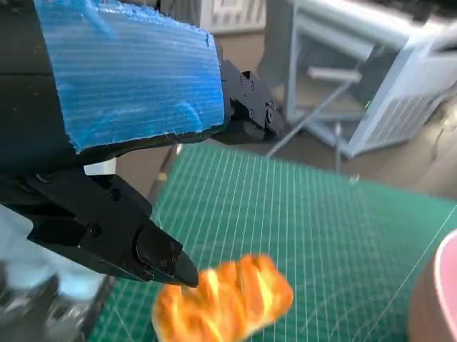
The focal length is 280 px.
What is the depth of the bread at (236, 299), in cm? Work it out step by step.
True size ≈ 11.0 cm
Opposite edges: (155, 330), (286, 281)
Size in pixels = √((286 − 155)² + (330 − 281)²) = 140 px
Depth = focal length × true size ÷ size in pixels = 280 × 11.0 ÷ 140 = 22.0 cm
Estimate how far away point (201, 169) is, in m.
0.376
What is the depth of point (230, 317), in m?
0.205
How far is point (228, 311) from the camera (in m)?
0.206
